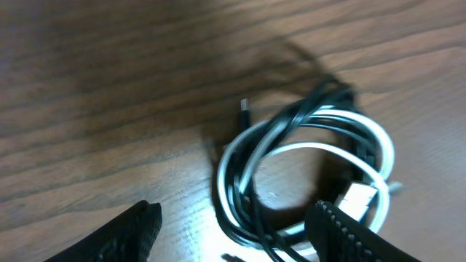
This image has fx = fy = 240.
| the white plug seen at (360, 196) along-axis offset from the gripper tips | 35 mm. |
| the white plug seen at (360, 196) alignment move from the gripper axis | Right 74 mm, down 22 mm. |
